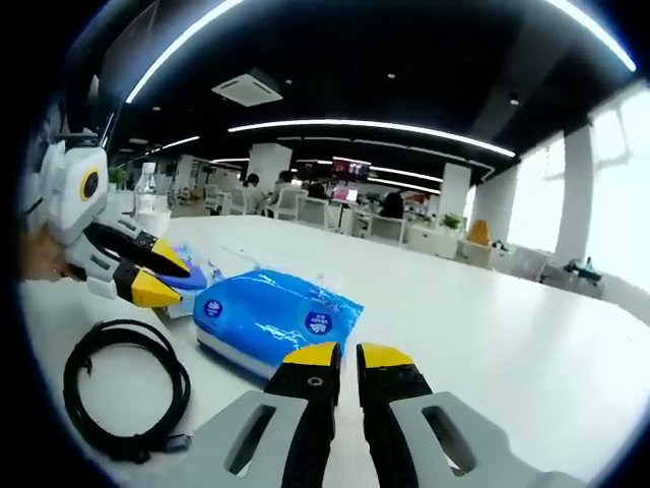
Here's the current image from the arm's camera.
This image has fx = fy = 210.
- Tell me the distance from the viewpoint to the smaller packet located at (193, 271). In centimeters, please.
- The depth is 25.5cm.
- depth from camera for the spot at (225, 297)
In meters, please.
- Its depth is about 0.151m.
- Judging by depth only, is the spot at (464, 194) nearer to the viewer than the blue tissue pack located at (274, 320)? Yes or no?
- No
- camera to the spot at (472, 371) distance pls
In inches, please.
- I'd say 6.9in.
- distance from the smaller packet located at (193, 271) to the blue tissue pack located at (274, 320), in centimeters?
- It's about 19.9cm.
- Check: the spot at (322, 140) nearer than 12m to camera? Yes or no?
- Yes
